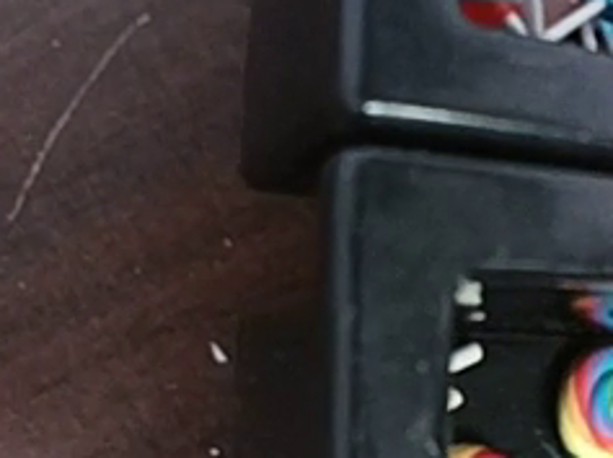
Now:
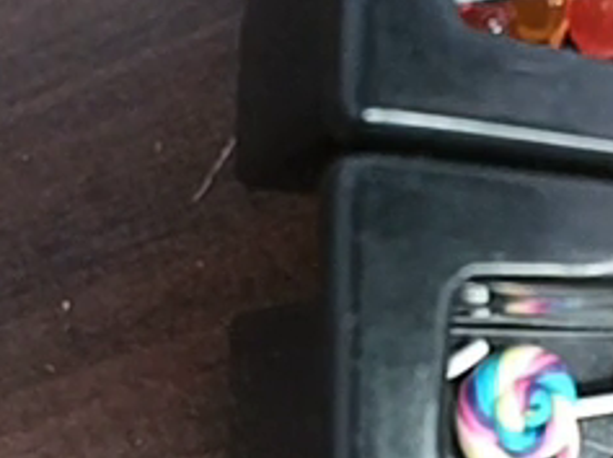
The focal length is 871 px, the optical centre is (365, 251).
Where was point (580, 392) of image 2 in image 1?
hidden
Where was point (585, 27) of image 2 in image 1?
out of view
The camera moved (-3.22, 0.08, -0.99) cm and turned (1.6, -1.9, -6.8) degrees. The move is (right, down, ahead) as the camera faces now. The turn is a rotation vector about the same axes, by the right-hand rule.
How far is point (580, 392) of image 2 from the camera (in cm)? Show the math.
Same point in image 1: hidden, so can't triangulate
Estimated depth ≈ 16.1 cm
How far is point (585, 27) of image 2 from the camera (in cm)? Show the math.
Same point in image 1: out of view, so can't triangulate
Estimated depth ≈ 14.9 cm
